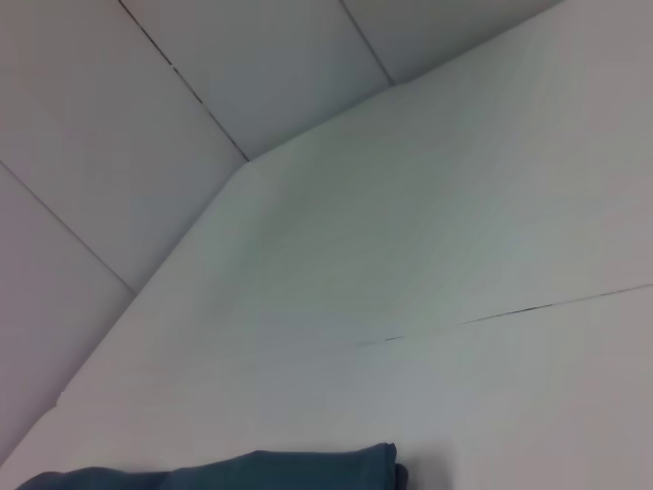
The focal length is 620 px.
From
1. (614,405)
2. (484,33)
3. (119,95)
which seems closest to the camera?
(614,405)

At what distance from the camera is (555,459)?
0.326 m

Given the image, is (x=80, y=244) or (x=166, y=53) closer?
(x=80, y=244)

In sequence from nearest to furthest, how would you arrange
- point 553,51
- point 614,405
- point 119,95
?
point 614,405 < point 553,51 < point 119,95

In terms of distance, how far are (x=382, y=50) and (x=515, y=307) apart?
645 mm

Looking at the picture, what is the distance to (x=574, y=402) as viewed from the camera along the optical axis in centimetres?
34.5

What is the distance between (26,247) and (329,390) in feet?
2.039

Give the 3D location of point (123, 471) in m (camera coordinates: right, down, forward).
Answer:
(-0.200, 0.214, 0.599)

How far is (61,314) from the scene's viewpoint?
36.73 inches

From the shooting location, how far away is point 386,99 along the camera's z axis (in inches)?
38.80

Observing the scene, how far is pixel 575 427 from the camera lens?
33.4 cm

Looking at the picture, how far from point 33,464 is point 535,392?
637 mm

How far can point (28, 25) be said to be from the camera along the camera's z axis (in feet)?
3.168

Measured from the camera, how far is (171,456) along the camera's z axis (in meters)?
0.564

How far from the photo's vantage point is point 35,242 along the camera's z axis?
3.032ft

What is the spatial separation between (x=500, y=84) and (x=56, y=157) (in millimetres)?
672

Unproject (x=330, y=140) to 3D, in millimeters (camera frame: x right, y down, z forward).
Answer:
(-3, -175, 1007)

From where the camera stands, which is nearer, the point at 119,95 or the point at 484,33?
the point at 484,33

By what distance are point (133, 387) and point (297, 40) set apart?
1.980 feet

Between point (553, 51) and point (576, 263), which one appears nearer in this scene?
point (576, 263)

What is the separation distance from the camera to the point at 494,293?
459 mm

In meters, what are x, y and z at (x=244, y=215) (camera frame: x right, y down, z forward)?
(-0.140, -0.051, 0.986)

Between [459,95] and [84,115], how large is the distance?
0.609 metres
